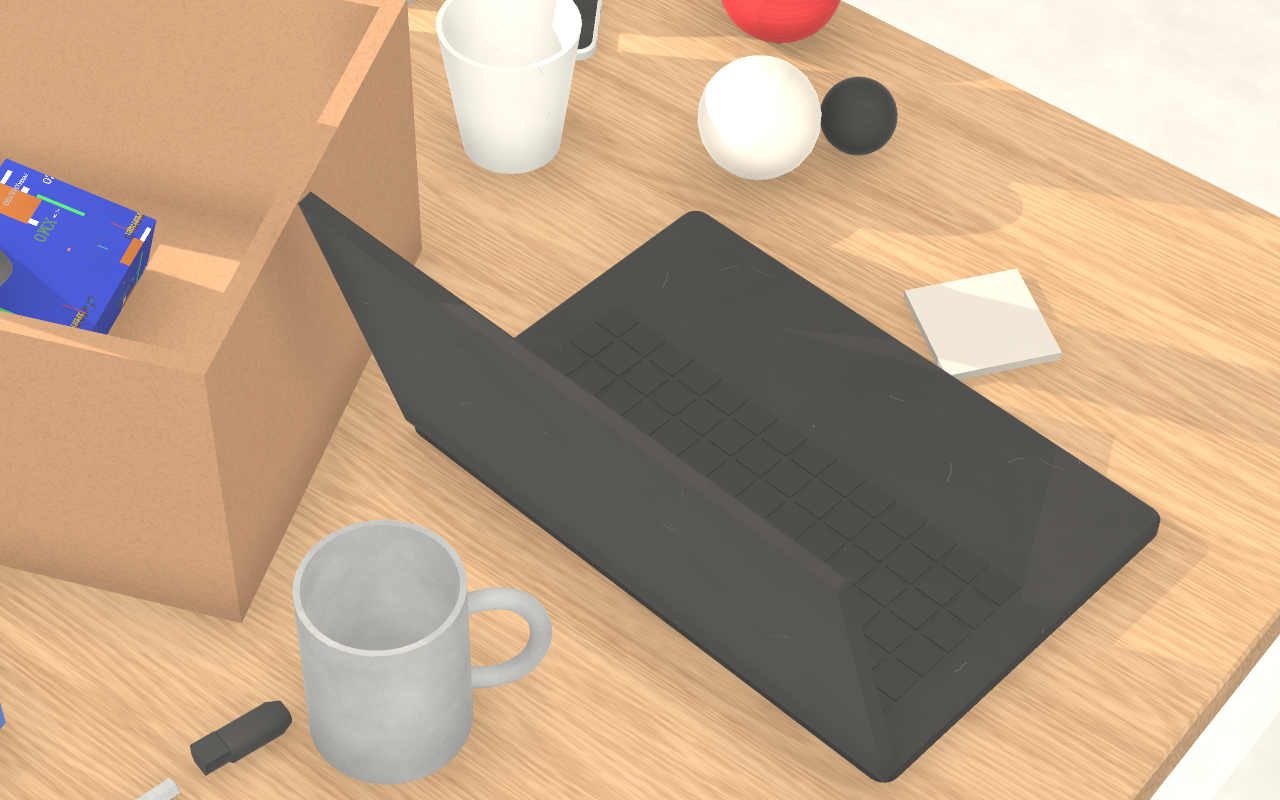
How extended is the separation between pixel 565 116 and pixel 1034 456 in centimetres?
34.9

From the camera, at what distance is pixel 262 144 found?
1387 millimetres

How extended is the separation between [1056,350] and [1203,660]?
199mm

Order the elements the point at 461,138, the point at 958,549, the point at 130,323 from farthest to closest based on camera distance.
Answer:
the point at 461,138
the point at 130,323
the point at 958,549

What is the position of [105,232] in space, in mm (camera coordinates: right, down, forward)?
(-271, -85, 1365)

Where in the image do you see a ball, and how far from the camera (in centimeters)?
(759, 117), 141.8 centimeters

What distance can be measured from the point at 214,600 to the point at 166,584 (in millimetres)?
24

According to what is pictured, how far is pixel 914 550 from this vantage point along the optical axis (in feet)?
4.192

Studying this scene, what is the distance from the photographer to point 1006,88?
4.991ft

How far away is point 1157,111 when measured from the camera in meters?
2.847

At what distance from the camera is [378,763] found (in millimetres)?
1185

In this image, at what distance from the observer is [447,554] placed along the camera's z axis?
1.168 meters

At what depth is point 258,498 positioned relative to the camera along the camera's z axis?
48.84 inches

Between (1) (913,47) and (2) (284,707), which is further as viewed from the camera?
(1) (913,47)

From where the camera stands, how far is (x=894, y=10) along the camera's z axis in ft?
9.686

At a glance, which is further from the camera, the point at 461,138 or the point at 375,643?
the point at 461,138

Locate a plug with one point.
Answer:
(241, 736)

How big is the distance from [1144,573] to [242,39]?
51.4cm

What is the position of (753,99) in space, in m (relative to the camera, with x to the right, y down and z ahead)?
(0.060, -0.159, 1.418)
